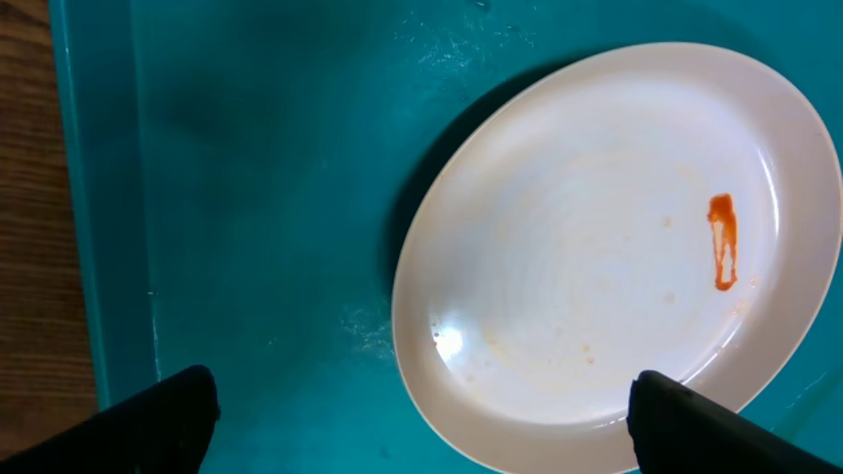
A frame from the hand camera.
Which side of centre, left or right, is the only one the part of the tray @ column 270, row 116 is present in? -> Left.
Hooking the white plate @ column 557, row 298 and towing it rightward across the picture would take it which way, toward the centre or away from the centre? -> Away from the centre.
